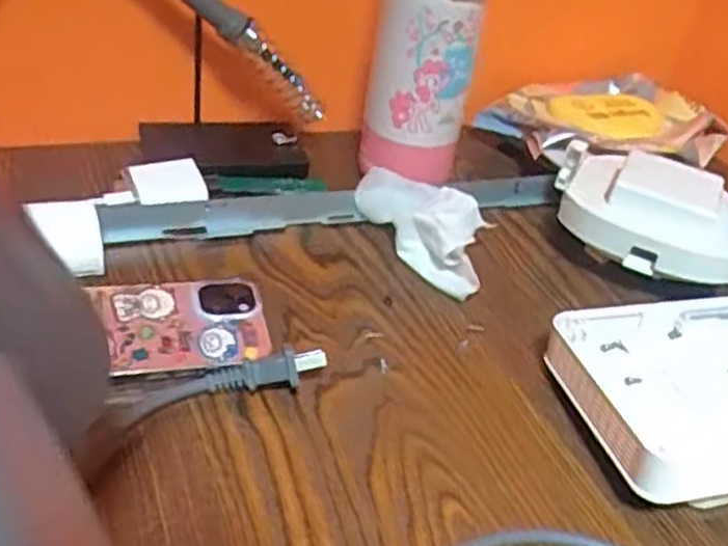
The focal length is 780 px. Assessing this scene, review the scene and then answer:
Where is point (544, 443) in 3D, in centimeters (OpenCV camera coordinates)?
(9.0, 8.5, 38.3)

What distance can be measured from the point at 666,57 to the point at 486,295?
1.231 feet

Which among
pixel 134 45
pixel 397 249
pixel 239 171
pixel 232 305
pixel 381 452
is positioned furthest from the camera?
pixel 134 45

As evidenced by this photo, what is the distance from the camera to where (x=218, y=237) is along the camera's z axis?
0.476 metres

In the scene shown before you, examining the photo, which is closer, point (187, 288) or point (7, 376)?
point (7, 376)

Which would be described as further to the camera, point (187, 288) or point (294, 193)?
point (294, 193)

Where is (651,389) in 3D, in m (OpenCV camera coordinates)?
(0.150, 0.061, 0.400)

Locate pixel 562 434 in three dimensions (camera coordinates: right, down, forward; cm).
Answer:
(10.0, 8.2, 38.9)

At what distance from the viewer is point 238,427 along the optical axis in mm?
367

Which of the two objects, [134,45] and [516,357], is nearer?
[516,357]

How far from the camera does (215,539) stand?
1.048ft

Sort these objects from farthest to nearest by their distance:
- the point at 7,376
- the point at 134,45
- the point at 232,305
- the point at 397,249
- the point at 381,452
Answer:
the point at 134,45 → the point at 397,249 → the point at 232,305 → the point at 381,452 → the point at 7,376

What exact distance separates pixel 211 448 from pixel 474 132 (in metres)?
0.349

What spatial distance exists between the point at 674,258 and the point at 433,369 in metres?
0.172

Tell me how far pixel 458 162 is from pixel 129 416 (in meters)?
0.321

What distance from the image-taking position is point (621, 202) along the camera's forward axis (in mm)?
483

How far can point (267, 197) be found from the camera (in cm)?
49.1

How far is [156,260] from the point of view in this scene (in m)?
0.469

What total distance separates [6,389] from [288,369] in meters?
0.198

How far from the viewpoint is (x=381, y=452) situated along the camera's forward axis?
14.39 inches

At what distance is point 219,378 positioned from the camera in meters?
0.381

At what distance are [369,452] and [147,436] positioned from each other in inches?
3.95

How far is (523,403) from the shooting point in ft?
1.328
